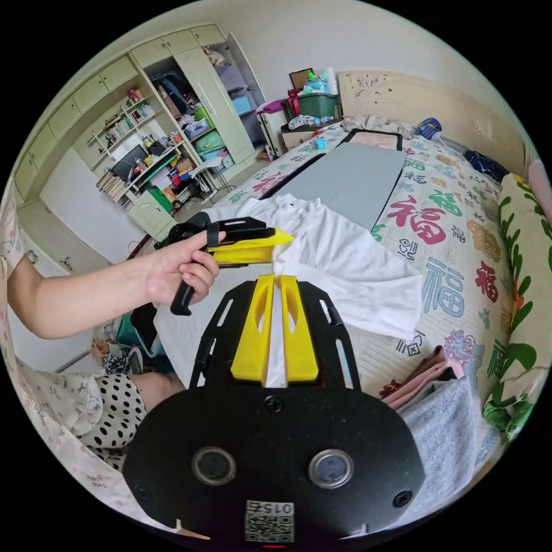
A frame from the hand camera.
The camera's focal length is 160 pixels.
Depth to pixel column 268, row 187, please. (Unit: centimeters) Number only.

106.8

